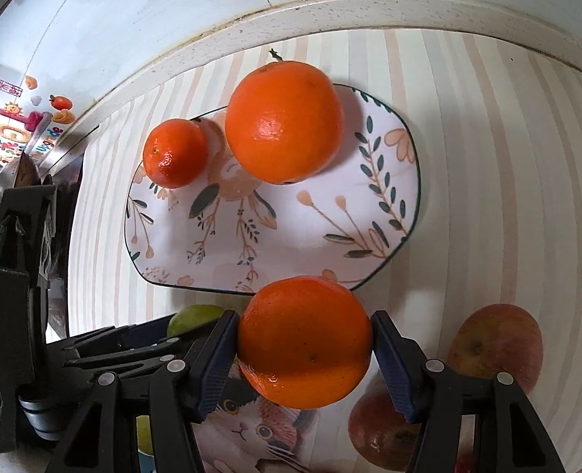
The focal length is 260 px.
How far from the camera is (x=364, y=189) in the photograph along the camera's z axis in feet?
0.562

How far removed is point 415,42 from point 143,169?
0.313m

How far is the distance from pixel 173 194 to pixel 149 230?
46 mm

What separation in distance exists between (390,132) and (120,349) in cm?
26.0

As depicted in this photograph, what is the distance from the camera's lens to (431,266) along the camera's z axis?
15.5 centimetres

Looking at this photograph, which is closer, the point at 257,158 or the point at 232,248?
the point at 257,158

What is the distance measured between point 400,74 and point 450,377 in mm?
229

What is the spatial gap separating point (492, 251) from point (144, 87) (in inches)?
19.07

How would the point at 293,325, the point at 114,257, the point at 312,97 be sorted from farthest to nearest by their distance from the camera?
the point at 114,257, the point at 312,97, the point at 293,325

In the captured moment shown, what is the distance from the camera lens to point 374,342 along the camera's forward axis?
0.099 metres

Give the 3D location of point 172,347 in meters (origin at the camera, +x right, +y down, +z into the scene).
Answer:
(-0.076, 0.069, 0.139)

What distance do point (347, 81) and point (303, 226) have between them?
13.9 cm

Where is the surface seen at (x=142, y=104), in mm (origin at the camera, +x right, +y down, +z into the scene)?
(-242, -215, 324)

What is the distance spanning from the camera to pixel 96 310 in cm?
30.1

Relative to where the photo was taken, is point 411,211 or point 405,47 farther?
point 405,47

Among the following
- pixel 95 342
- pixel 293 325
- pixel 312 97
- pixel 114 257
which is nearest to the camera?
pixel 293 325

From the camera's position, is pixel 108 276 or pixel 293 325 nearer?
pixel 293 325

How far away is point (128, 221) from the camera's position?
0.238m

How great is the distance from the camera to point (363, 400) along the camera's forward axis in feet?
0.428

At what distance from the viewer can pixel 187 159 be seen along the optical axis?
197mm

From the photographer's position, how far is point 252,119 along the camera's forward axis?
13.1 centimetres

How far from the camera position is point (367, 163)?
17.2 cm

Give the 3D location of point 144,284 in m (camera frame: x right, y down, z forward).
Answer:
(-0.168, 0.052, 0.255)
